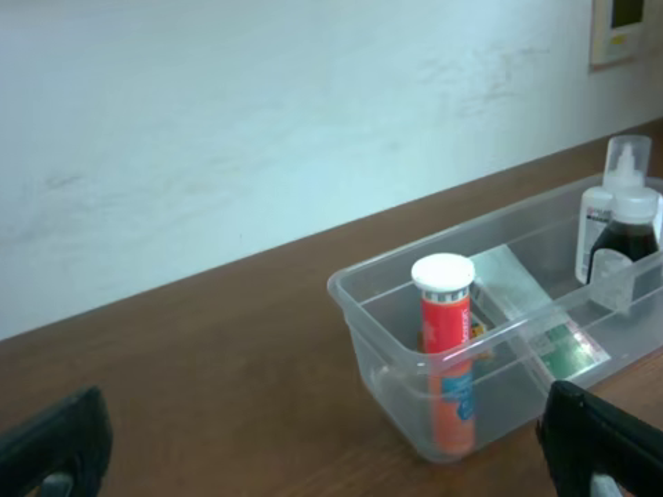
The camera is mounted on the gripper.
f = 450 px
does the tool need to go right to center on the white cap at pixel column 444, row 271 Answer: Yep
I'm aiming for the white spray bottle at pixel column 627, row 158: left or right from here? Answer: right
Is the black bottle at pixel column 625, row 246 at a distance of less than 80 centimetres from the tips of the gripper fingers? Answer: Yep
how far do I still have to push forward to be even with the white cap at pixel column 444, row 271
Use centimetres. Round it. Digits only. Answer: 15
What's the remaining forward stroke to the white spray bottle at pixel column 627, row 158 (centimetres)? Round it. Digits only. Answer: 30
